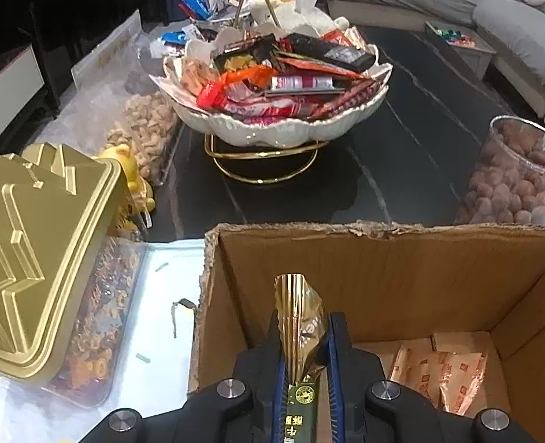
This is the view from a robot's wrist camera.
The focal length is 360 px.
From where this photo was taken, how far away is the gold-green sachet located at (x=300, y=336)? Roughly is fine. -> 0.09 metres.
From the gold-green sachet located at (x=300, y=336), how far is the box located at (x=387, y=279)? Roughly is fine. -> 0.13 metres.
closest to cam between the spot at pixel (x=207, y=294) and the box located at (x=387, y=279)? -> The spot at pixel (x=207, y=294).
